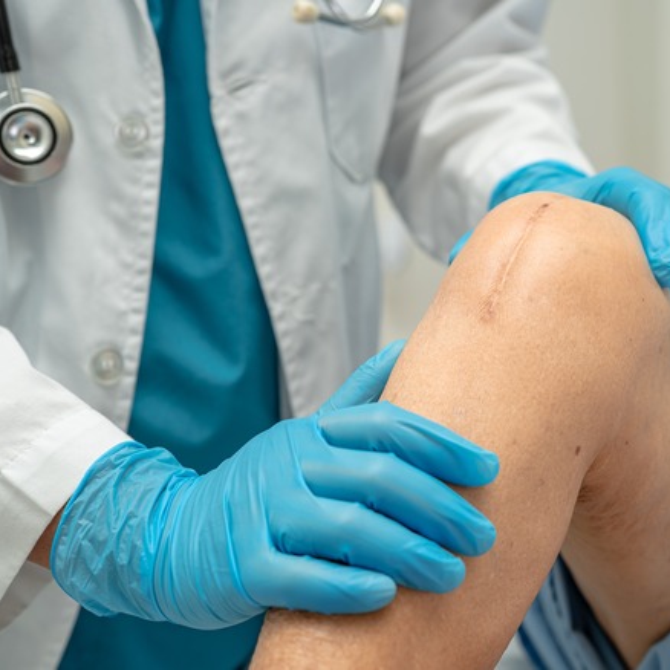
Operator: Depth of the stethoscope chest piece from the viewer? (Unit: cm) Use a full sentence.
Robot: By my estimate, the stethoscope chest piece is 86.9 cm from the camera.
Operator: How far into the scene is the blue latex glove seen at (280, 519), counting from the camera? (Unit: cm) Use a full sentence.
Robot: From where the picture was taken, the blue latex glove seen at (280, 519) is about 70.8 cm away.
